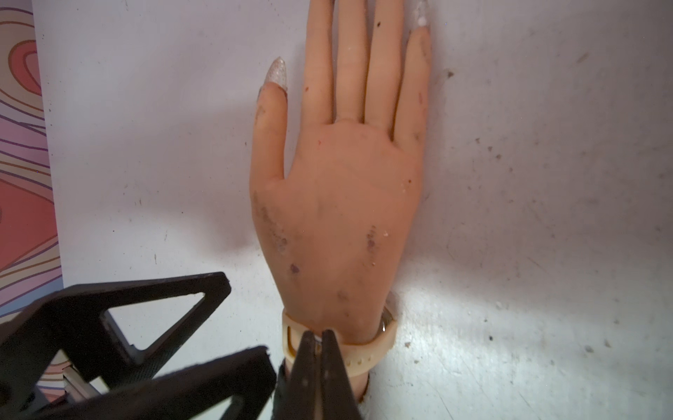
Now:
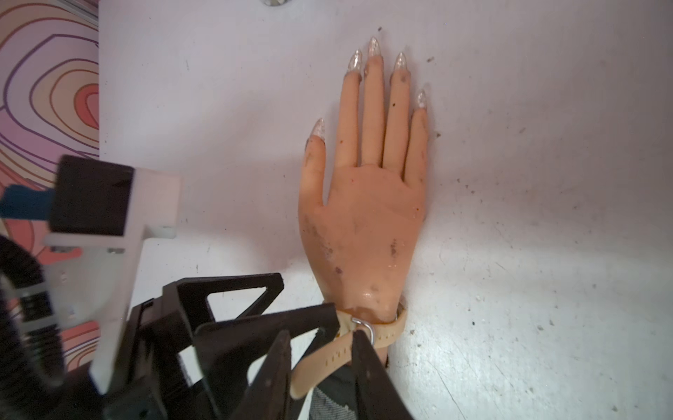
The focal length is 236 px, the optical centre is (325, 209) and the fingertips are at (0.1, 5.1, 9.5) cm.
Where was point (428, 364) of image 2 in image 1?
[427, 385]
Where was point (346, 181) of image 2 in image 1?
[312, 144]
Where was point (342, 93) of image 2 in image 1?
[308, 18]
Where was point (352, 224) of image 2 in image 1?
[316, 204]
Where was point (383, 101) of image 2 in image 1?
[366, 23]
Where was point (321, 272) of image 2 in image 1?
[275, 269]
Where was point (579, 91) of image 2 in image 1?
out of view
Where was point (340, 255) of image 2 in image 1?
[298, 248]
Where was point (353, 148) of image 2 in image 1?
[323, 98]
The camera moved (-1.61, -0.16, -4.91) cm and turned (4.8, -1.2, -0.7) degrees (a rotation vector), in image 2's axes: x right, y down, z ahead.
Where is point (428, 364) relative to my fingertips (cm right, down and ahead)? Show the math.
Same point in image 1: (427, 385)
Lens distortion: small
With the camera's turn undone = (427, 385) rotated by (-4.8, 1.2, 0.7) degrees = (438, 421)
Parallax in y = 421 - 364 = 57 px
Pixels from centre = 421 - 209 = 212 px
Depth = (focal length · move down - pixels from centre · move ahead) / parallax = (236 · (-0.16) - 212 · (-4.91)) / 57 = (-37.76 - (-1040.92)) / 57 = 1003.16 / 57 = 17.6 cm
Right of the camera ≈ 7.6 cm
Down from the camera ≈ 10.8 cm
Offset = (right, down, depth) - fingertips = (7.6, 10.8, 17.6) - (0.1, 5.1, 9.5) = (7.5, 5.7, 8.1) cm
Between the fingers? no
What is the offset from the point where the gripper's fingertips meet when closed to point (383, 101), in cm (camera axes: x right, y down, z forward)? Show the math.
Same point in image 1: (366, 23)
Lens distortion: small
With the camera's turn undone = (366, 23) rotated by (-4.8, 1.2, 0.7) degrees = (371, 53)
Parallax in y = 53 - 101 = -48 px
Pixels from centre = 53 - 209 = -156 px
Depth = (focal length · move down - pixels from centre · move ahead) / parallax = (236 · (-0.16) - (-156) · (-4.91)) / (-48) = (-37.76 - 765.96) / (-48) = -803.72 / (-48) = 16.7 cm
Right of the camera ≈ 4.1 cm
Down from the camera ≈ -7.2 cm
Offset = (right, down, depth) - fingertips = (4.1, -7.2, 16.7) - (0.1, 5.1, 9.5) = (4.0, -12.3, 7.2) cm
Between the fingers? no
